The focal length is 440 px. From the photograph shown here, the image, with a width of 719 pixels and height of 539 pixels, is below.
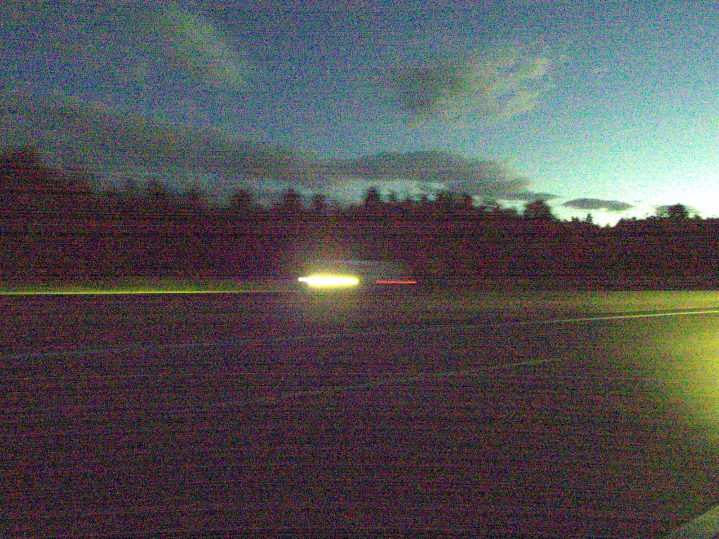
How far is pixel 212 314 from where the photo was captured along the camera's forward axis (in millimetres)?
9471

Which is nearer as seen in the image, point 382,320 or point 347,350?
point 347,350

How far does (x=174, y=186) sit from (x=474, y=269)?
126ft

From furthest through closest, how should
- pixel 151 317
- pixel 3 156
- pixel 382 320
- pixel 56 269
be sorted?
pixel 3 156
pixel 56 269
pixel 382 320
pixel 151 317

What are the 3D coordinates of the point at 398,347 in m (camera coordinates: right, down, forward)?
(0.73, 1.41, 8.36)

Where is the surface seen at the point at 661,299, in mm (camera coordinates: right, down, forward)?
(13498, 1312, 20644)

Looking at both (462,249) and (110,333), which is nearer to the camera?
(110,333)

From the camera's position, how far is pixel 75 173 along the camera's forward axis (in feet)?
145

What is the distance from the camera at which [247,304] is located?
9.98m

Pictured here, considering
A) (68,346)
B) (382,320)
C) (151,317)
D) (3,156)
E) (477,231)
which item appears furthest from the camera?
(477,231)

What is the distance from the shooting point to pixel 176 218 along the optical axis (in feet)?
165

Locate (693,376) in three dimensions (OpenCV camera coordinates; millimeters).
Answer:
(4920, 1520, 6824)

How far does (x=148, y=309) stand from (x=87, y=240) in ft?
136

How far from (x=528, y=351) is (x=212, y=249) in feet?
163

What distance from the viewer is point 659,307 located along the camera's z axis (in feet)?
66.0

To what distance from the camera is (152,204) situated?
51.9 metres

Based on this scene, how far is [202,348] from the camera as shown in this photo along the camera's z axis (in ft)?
24.9

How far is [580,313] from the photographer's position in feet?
53.9

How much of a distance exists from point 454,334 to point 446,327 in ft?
3.82

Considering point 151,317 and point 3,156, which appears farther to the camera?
point 3,156

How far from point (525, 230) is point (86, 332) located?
80.0 metres

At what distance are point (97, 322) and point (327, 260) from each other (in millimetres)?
37994

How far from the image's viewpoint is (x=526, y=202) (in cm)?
8193
